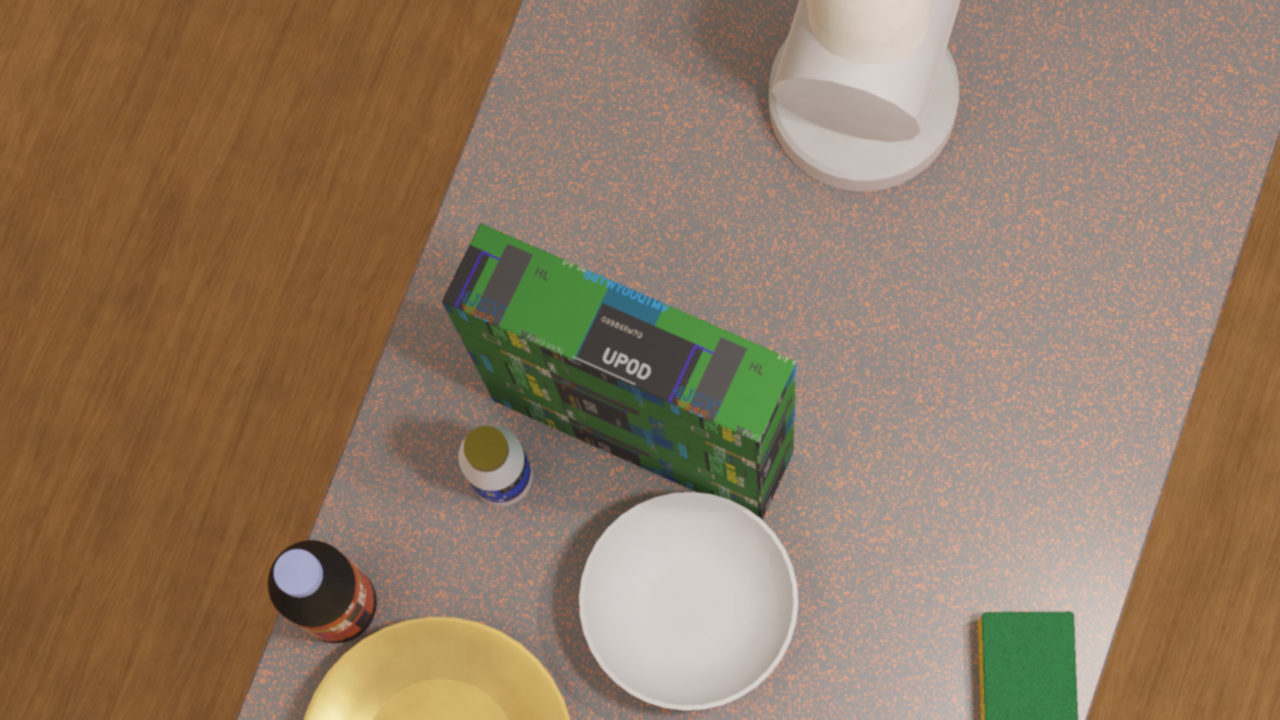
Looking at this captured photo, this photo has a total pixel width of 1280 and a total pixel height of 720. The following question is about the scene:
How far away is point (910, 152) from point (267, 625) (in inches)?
46.82

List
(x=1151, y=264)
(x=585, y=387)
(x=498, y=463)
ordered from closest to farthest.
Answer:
(x=585, y=387), (x=498, y=463), (x=1151, y=264)

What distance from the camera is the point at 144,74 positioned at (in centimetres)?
292.4

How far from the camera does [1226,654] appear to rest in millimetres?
2712

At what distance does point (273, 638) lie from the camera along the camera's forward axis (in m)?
1.83

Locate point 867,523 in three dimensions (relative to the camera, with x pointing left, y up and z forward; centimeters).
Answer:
(-16.2, -11.7, 182.2)

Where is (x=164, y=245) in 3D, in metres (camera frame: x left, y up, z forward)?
(0.536, 0.129, 2.877)

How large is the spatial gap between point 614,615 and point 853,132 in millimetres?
378

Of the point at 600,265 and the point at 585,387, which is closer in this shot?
the point at 585,387

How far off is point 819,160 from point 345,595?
46.5 centimetres

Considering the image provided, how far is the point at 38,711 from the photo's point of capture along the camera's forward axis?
2766 millimetres

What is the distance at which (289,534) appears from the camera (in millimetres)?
2795

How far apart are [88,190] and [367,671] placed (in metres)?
1.25

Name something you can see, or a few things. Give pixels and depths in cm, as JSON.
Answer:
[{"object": "box", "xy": [625, 370], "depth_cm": 155.2}]

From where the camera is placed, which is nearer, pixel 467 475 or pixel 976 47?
pixel 467 475

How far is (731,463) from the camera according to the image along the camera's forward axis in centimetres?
165.2

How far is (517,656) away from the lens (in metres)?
1.79

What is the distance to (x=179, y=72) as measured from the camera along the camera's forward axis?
2922 mm
